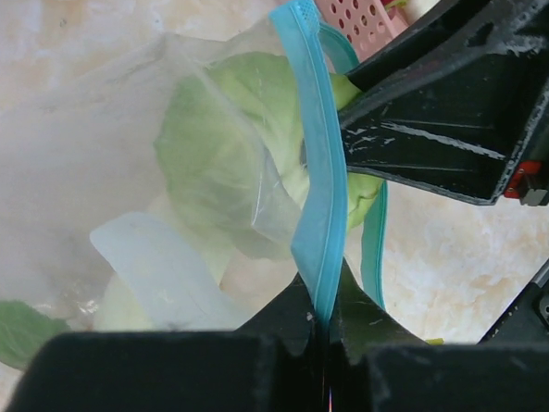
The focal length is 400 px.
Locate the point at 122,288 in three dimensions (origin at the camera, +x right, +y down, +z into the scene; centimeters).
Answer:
(-10.7, 5.9, 29.9)

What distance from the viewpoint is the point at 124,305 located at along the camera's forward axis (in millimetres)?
299

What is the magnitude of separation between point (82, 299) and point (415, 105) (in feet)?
0.879

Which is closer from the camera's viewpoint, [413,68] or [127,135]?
[413,68]

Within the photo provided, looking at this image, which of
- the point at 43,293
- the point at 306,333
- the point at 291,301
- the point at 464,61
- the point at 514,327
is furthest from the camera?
the point at 514,327

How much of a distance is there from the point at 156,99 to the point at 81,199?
95 mm

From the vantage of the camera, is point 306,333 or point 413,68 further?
point 413,68

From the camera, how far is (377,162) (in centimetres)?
15.8

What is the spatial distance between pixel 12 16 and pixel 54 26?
0.026 m

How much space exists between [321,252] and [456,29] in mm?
99

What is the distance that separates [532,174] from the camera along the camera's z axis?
13.6 cm

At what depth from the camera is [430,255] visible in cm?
37.5

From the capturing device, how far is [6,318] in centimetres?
29.2

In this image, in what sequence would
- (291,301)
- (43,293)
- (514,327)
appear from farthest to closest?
(514,327)
(43,293)
(291,301)

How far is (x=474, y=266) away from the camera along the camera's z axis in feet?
1.268

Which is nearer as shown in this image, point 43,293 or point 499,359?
point 499,359

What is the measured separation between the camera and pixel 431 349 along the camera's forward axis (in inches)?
1.25

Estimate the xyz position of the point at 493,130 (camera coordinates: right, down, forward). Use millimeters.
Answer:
(80, -28, 137)

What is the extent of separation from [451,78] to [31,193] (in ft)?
0.951

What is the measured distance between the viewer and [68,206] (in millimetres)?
309

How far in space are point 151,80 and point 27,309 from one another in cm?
18.9

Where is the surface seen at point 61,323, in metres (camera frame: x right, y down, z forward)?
(-0.148, 0.083, 0.299)

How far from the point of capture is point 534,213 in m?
0.413
